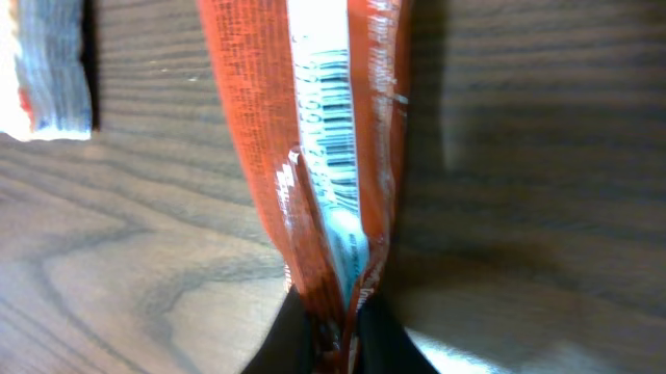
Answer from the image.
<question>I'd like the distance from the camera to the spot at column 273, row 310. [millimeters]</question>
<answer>Roughly 115 mm from the viewpoint.</answer>
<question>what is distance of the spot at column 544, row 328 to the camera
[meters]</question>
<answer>0.079 m or so.</answer>
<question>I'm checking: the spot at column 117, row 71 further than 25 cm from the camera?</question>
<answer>No.</answer>
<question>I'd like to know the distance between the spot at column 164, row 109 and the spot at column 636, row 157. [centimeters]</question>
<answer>approx 13.3 cm</answer>
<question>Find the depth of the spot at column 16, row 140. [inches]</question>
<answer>Around 6.7 in.</answer>
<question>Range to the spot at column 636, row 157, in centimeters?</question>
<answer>It's roughly 6.6 cm from the lens.</answer>
